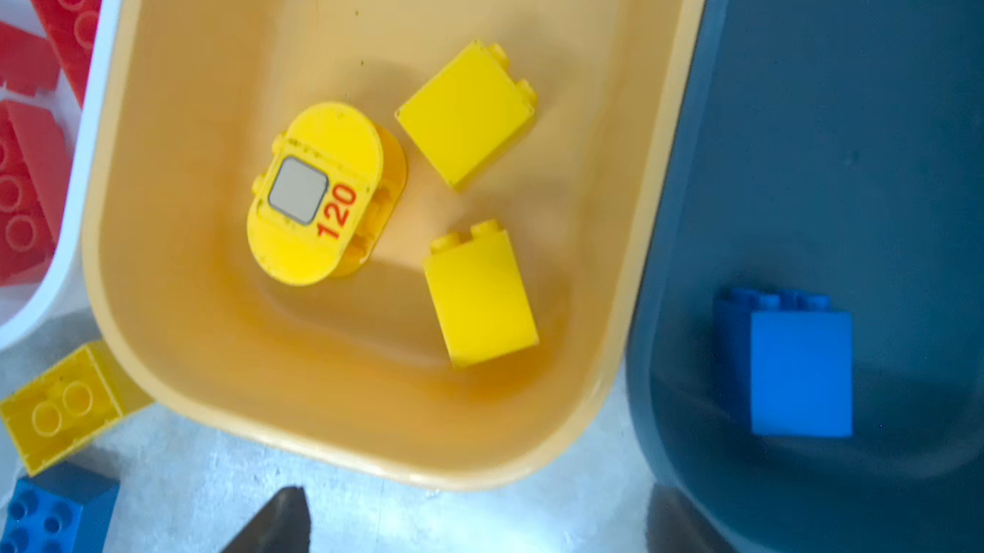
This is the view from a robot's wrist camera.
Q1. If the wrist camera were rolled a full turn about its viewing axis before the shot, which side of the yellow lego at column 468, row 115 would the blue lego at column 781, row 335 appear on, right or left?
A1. right

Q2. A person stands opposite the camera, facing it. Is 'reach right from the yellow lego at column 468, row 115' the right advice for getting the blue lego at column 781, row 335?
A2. no

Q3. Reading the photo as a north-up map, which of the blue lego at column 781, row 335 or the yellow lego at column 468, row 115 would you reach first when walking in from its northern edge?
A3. the yellow lego

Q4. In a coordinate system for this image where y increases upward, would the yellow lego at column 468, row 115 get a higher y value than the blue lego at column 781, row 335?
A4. yes

